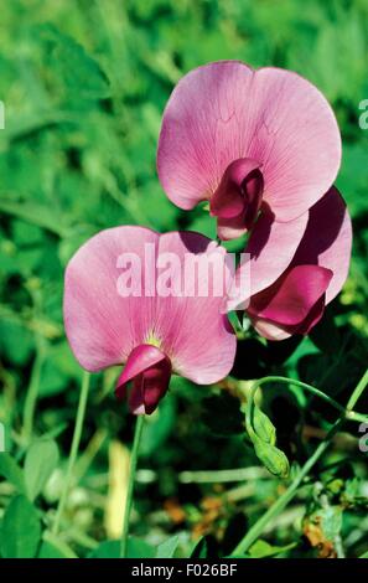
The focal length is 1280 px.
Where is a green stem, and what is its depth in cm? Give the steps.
Location: (73, 450)
Opposite edges: (56, 534), (88, 373)
Size in the image = √((88 - 56)² + (534 - 373)²) = 164 px
True size ≈ 2.8 cm
Depth = focal length · true size / size in the image = 1280 · 2.8 / 164 = 21.9 cm
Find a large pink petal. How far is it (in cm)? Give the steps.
Location: (250, 132)
Opposite edges: (162, 125), (340, 146)
Size in the image = √((340 - 162)² + (146 - 125)²) = 179 px
True size ≈ 2.5 cm
Depth = focal length · true size / size in the image = 1280 · 2.5 / 179 = 17.9 cm
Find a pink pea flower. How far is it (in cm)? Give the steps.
Location: (145, 313)
Opposite edges: (88, 241), (202, 382)
Size in the image = √((202 - 88)² + (382 - 241)²) = 181 px
True size ≈ 2.6 cm
Depth = focal length · true size / size in the image = 1280 · 2.6 / 181 = 18.4 cm
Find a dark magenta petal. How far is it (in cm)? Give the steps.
Location: (327, 240)
Opposite edges: (327, 303), (330, 189)
Size in the image = √((330 - 327)² + (303 - 189)²) = 114 px
True size ≈ 1.7 cm
Depth = focal length · true size / size in the image = 1280 · 1.7 / 114 = 19.1 cm
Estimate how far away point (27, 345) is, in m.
0.292
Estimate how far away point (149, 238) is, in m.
0.181
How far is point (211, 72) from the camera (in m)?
0.174
